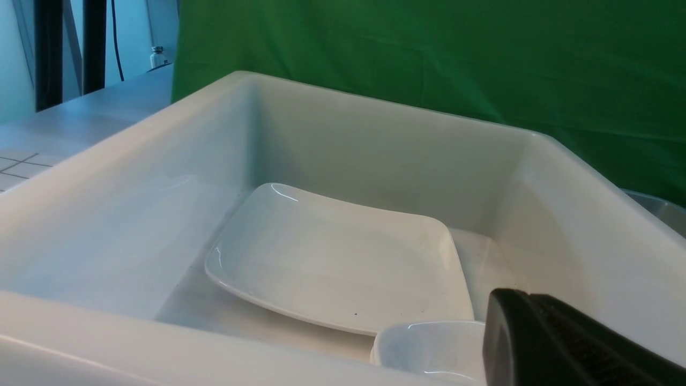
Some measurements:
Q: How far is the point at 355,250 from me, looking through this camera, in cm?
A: 50 centimetres
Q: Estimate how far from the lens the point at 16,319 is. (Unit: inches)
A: 6 inches
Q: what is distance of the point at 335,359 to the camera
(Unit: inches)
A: 6 inches
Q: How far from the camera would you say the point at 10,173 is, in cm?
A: 58 centimetres
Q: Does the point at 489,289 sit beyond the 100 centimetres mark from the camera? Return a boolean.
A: False
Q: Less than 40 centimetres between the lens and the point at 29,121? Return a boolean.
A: False
